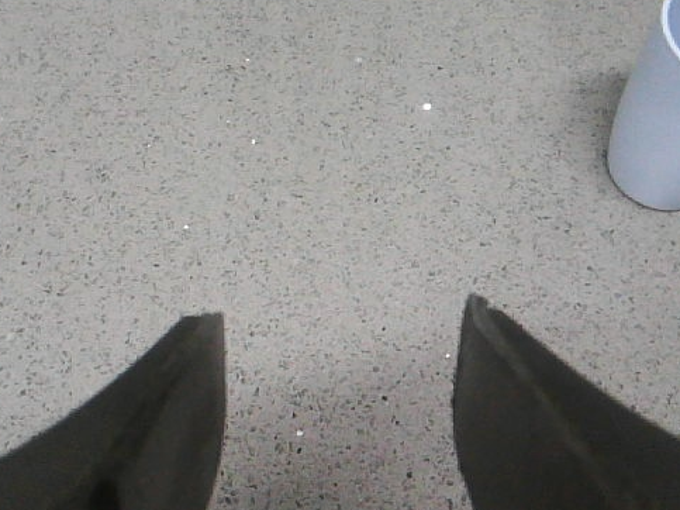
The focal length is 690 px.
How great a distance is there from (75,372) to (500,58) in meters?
0.29

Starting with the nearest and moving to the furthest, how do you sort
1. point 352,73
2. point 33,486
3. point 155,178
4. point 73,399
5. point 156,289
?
point 33,486 < point 73,399 < point 156,289 < point 155,178 < point 352,73

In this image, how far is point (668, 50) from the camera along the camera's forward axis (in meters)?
0.28

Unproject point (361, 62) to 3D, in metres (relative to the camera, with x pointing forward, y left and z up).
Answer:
(0.407, -0.013, 0.115)

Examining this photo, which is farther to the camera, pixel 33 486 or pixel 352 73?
pixel 352 73

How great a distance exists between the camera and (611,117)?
0.39 m

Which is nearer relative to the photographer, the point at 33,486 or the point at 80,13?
the point at 33,486

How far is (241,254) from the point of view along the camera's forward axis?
1.148 feet

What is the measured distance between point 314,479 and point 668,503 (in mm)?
252

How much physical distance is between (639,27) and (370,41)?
0.17 meters

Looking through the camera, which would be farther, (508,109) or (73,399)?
(508,109)

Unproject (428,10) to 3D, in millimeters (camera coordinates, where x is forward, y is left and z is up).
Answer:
(427, -56, 154)

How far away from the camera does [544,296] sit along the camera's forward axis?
1.119ft

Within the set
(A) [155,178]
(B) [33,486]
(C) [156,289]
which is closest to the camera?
(B) [33,486]

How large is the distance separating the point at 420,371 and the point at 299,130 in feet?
0.49

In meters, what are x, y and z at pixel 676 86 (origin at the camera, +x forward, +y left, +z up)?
(0.280, -0.138, 0.069)

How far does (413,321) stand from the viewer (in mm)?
335

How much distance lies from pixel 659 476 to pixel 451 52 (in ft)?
1.22

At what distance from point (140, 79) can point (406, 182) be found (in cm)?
16.8

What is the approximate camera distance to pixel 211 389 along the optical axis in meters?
0.11

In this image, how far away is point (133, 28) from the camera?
0.42m

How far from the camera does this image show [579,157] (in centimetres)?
37.7

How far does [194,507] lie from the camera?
10.2 cm
